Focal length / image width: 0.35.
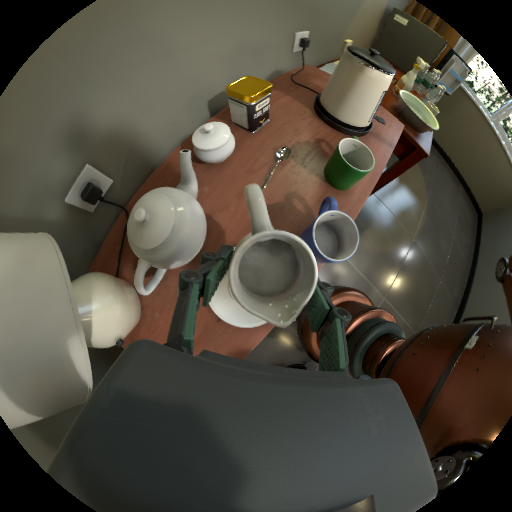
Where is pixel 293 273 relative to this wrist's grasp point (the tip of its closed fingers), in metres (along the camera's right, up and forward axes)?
(0.030, -0.001, 0.022)

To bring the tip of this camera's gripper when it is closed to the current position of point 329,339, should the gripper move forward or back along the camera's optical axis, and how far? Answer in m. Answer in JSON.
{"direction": "back", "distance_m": 0.071}

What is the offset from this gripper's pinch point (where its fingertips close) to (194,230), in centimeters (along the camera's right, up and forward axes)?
(-10.1, 5.6, 8.7)

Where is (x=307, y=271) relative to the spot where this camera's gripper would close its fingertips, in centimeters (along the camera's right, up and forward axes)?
(2.9, 0.6, -3.6)

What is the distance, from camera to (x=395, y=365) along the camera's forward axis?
309mm

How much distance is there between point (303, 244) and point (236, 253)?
0.149 ft

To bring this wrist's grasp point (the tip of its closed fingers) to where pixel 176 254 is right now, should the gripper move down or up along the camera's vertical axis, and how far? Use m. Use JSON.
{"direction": "up", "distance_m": 0.020}

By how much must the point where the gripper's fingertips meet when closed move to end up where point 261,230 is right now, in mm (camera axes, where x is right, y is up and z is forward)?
(-6, 36, -39)

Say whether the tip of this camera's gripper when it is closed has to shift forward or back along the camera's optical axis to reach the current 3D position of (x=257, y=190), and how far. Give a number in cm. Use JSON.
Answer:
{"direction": "back", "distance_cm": 3.8}

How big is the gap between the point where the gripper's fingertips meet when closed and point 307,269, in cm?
4.7

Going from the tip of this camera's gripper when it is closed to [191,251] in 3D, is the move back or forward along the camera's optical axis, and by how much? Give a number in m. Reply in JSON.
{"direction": "forward", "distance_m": 0.100}

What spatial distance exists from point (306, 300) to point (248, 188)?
94mm

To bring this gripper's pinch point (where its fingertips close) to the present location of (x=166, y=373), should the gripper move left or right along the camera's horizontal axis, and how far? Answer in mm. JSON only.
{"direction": "left", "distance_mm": 31}

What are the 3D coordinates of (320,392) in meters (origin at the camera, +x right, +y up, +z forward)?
(0.017, -0.036, 0.037)

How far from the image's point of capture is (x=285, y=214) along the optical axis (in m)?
0.348

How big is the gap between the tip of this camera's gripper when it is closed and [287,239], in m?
0.052

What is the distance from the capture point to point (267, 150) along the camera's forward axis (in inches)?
14.20

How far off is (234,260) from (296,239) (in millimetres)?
44

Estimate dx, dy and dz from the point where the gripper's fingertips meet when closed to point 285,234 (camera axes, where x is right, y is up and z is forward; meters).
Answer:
(0.010, 0.032, -0.050)

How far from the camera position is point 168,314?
0.335m
